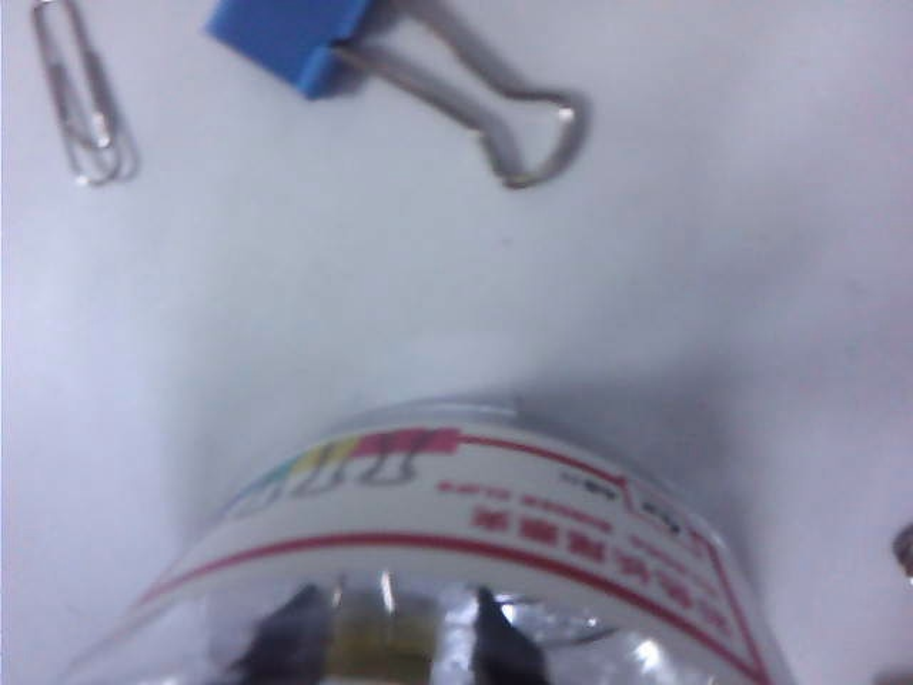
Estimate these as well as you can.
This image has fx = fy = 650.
The lateral and vertical move bringing the gripper in line with the paper clip located at (x=87, y=120) is 0.049m left and 0.058m up.
The lateral move that lines the hand up with the blue binder clip located at (x=300, y=39) is 0.013m left.
Measured along the approach axis, the fingertips are short of the paper clip located at (x=87, y=120) by 0.039m.
The along-axis distance from the fingertips to the blue binder clip located at (x=300, y=39) works out to 0.031m.
